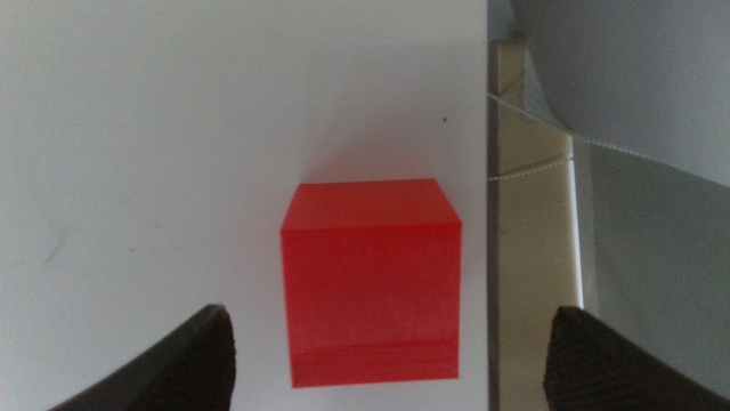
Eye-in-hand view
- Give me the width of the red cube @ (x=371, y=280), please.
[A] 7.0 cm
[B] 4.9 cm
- B
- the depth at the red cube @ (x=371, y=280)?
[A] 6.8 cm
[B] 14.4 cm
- B
